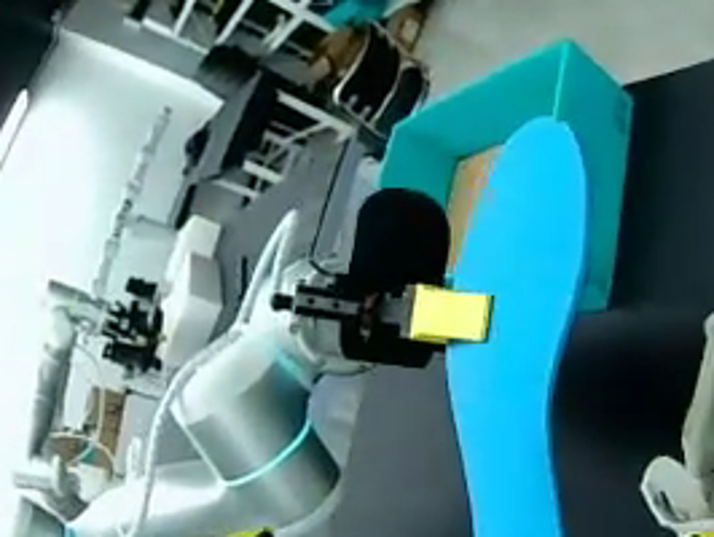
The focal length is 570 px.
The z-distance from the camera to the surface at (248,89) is 3.619 m.
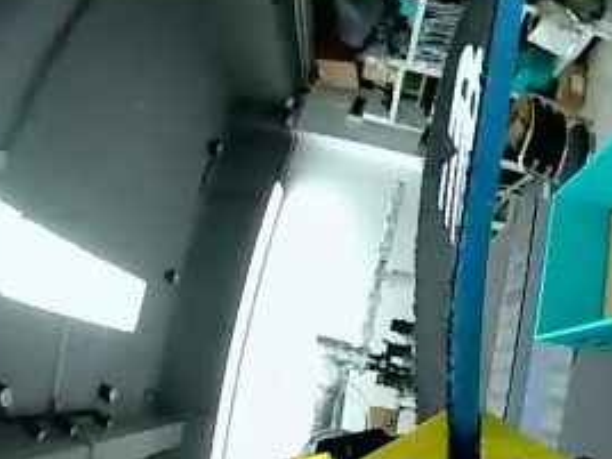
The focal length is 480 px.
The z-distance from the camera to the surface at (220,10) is 4.198 m.
